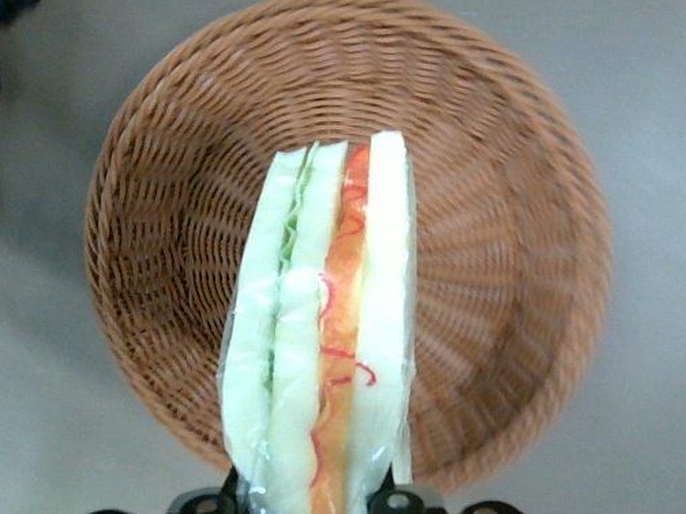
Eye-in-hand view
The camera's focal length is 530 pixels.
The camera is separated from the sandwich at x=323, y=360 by 128 millimetres.
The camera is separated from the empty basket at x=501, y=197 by 311 millimetres.
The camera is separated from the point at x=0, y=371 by 413 millimetres.
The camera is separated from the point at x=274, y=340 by 132 millimetres.
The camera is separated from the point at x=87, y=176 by 369 millimetres.
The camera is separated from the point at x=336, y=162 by 166 millimetres.
